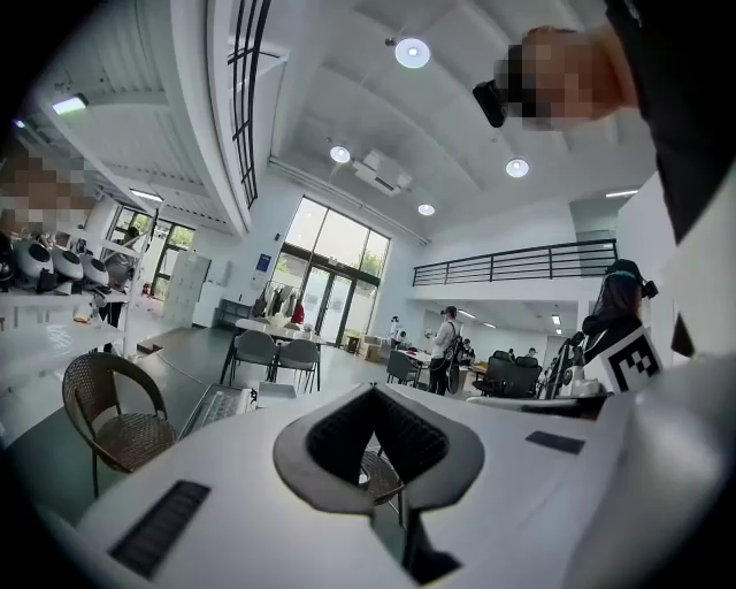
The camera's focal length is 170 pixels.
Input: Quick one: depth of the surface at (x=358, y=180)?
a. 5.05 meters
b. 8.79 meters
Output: a
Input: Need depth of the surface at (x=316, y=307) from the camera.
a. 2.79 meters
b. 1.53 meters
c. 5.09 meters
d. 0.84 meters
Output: c
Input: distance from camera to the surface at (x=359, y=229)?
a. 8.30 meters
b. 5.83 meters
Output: b
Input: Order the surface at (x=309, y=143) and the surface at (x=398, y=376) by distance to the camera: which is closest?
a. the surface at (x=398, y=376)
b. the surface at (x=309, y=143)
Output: a
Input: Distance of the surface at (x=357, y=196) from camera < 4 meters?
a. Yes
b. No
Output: b
